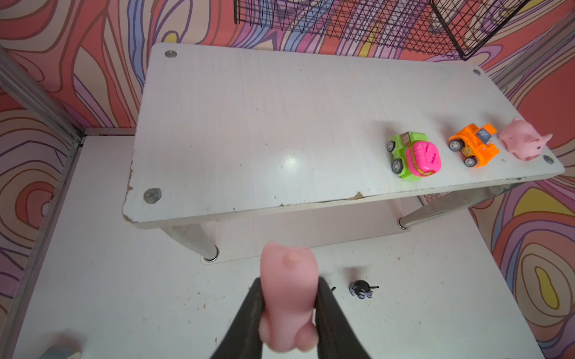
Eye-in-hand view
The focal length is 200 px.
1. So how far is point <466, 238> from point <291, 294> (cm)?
Looks like 76.1 centimeters.
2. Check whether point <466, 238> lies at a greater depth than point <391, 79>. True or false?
true
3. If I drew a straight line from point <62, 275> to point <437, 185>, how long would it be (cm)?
The distance is about 64.7 centimeters.
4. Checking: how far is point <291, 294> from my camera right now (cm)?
About 8.0 centimeters.
